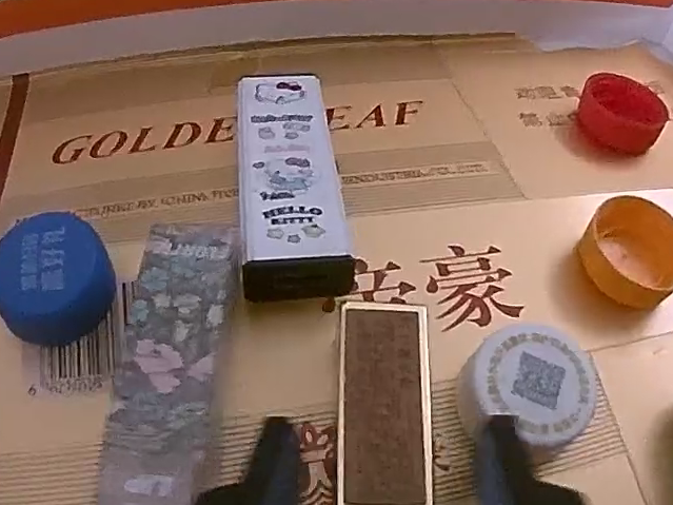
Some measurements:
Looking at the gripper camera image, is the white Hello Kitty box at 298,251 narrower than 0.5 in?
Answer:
No.
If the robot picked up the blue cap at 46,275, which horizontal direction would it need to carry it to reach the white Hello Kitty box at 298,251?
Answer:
right
